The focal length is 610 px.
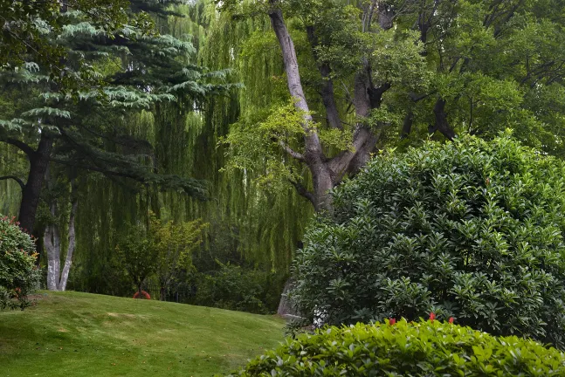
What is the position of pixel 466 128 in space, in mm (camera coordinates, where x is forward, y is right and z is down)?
(17156, 5160, -1675)

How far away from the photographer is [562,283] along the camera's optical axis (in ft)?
22.8

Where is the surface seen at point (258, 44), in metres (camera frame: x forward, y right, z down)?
(18.03, -0.69, -4.23)

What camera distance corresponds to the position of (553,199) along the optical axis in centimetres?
715

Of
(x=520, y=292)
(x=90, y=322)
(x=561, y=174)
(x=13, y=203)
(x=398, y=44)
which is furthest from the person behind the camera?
(x=13, y=203)

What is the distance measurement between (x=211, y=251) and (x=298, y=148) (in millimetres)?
9892

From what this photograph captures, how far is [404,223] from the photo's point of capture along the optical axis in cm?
685

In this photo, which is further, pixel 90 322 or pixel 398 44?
pixel 398 44

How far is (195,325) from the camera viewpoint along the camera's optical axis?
13617 mm

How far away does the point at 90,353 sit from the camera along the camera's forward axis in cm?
1021

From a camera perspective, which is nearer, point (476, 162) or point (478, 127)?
point (476, 162)

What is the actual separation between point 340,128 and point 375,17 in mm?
3969

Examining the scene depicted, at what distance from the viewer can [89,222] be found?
790 inches

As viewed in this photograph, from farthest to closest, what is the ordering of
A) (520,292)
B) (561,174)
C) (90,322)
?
(90,322)
(561,174)
(520,292)

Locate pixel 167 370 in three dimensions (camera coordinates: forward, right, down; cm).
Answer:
(970, -182, 288)

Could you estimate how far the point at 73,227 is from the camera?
816 inches

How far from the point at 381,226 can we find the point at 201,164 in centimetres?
1316

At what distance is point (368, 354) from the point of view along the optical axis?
12.5ft

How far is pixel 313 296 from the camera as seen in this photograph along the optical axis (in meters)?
7.30

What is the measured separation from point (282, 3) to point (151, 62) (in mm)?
4259

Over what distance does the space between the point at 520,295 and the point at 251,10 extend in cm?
1224

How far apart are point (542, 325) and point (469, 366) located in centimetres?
380

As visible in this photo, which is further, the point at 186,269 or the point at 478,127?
the point at 186,269
